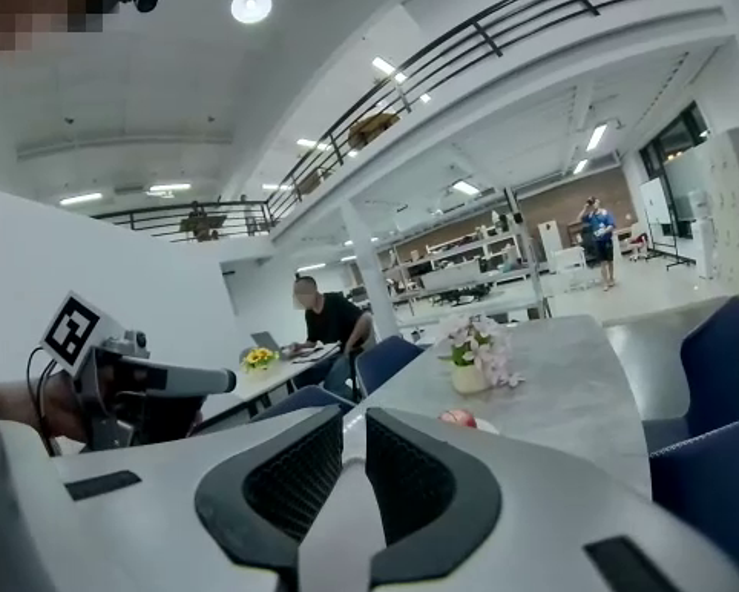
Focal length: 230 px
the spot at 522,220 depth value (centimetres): 201.9
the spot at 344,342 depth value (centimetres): 184.7
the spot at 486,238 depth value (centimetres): 236.5
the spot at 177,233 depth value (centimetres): 371.7
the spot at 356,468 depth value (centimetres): 39.9
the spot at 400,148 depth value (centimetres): 249.7
